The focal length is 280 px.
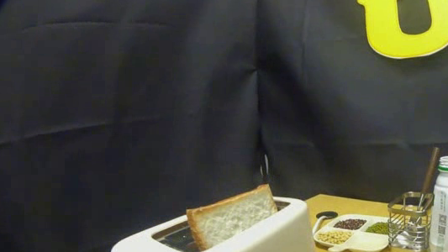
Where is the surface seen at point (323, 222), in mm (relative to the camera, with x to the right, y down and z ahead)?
(214, 253, 557)

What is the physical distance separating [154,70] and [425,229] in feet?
2.981

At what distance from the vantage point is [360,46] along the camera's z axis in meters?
0.731

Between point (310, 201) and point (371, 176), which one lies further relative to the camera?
point (310, 201)

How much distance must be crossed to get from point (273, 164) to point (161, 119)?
0.462 meters

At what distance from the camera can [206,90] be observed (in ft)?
3.240

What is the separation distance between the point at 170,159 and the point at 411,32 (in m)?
0.856

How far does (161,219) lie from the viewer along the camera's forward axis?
2.850 feet

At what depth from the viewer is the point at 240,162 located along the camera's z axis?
1.026m

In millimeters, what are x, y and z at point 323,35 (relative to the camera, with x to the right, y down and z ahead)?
(299, -353, 837)

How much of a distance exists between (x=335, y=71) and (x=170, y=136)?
57.7 cm

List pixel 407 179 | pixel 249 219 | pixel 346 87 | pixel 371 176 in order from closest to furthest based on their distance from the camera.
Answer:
pixel 249 219 → pixel 407 179 → pixel 371 176 → pixel 346 87

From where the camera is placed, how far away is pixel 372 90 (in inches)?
27.21

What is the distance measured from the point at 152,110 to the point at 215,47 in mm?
349

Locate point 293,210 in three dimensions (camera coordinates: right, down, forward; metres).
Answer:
(0.068, 0.101, 0.268)

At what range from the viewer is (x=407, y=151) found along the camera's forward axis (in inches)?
23.72

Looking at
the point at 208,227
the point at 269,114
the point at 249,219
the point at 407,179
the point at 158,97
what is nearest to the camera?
the point at 208,227

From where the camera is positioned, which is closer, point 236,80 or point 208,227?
point 208,227

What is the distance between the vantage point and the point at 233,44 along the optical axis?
1042 mm

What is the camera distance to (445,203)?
0.258m

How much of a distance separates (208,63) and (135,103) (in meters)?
0.305

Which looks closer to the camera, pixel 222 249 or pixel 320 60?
pixel 222 249

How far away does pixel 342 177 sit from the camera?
0.775 metres
